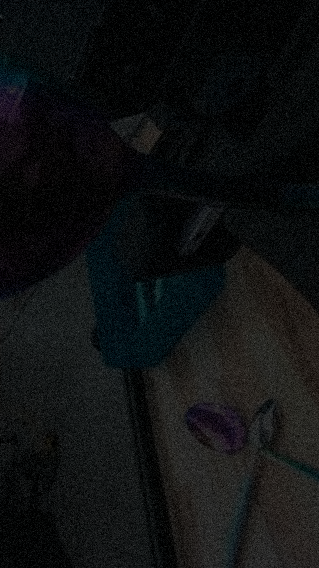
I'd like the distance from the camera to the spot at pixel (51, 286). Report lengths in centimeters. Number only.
374.8
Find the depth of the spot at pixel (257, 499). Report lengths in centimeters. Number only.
41.3
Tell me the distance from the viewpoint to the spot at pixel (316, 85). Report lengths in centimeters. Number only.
6.1
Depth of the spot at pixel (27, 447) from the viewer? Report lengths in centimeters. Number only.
330.7
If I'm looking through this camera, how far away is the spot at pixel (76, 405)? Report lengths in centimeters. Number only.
279.2
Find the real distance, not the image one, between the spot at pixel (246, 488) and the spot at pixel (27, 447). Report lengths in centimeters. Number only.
320.4
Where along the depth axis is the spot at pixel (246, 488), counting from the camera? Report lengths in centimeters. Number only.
41.6
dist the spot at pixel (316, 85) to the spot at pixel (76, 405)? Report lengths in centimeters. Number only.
287.6
